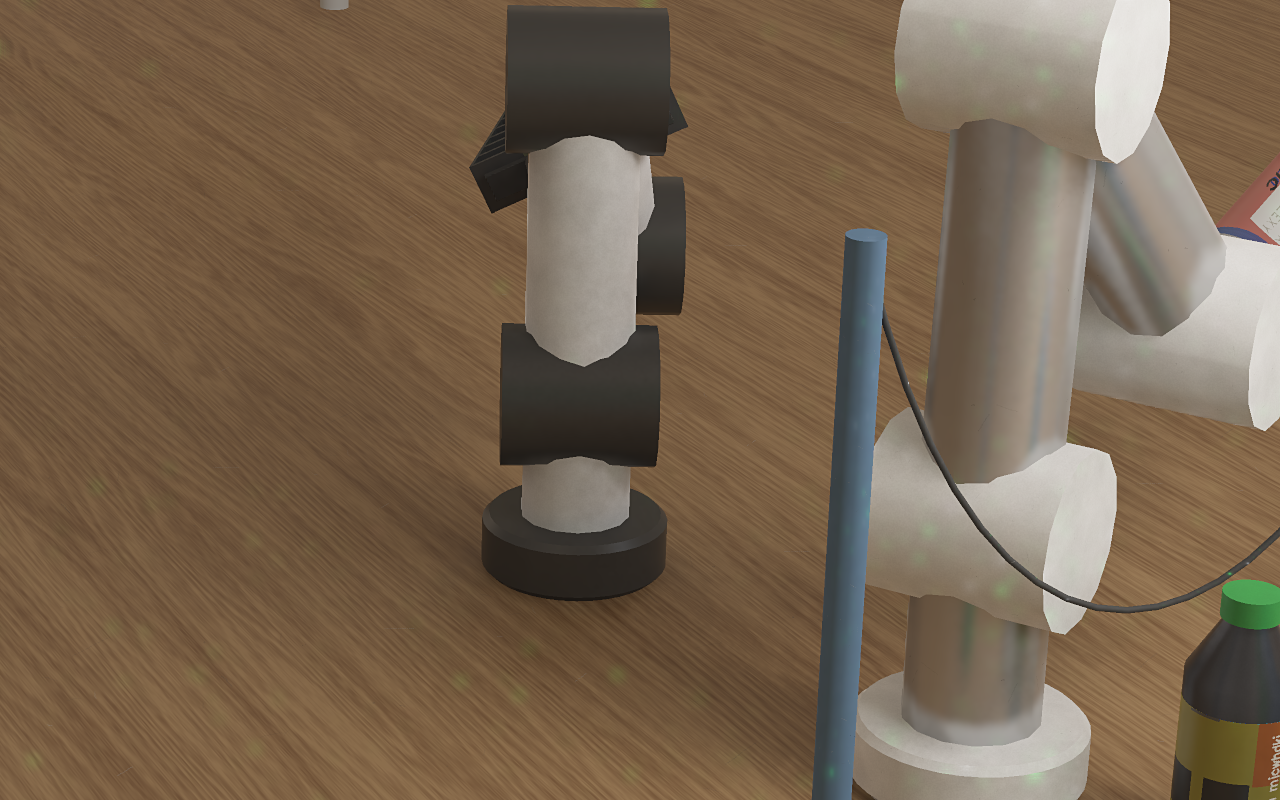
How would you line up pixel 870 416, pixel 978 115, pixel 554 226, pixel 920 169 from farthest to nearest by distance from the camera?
pixel 920 169, pixel 554 226, pixel 978 115, pixel 870 416

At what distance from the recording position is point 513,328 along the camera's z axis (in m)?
1.86

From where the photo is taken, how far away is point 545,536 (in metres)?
1.86

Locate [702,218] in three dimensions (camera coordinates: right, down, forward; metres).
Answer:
(0.050, -0.145, 2.561)

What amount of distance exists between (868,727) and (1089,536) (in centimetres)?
15.2

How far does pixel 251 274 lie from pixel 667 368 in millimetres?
355

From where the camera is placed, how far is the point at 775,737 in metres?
1.71

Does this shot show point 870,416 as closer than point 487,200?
Yes

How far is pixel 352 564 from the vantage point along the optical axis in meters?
1.90

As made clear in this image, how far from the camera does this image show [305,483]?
2.02 metres

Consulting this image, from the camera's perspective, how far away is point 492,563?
188.3 centimetres

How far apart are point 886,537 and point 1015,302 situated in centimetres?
13.9

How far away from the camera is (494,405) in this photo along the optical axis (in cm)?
215.7

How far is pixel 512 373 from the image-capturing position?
6.014 ft

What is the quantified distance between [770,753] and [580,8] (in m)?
0.44

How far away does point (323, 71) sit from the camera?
115.63 inches

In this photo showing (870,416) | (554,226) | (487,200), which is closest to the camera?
(870,416)

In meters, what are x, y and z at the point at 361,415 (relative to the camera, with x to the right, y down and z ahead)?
(-0.185, 0.010, 2.132)

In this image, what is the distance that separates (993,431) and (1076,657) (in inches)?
11.26

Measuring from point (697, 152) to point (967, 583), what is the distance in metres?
1.19

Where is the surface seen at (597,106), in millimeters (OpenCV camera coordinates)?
(-24, -164, 1790)

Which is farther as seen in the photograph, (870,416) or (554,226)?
(554,226)

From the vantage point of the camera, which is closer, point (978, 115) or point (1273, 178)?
point (978, 115)
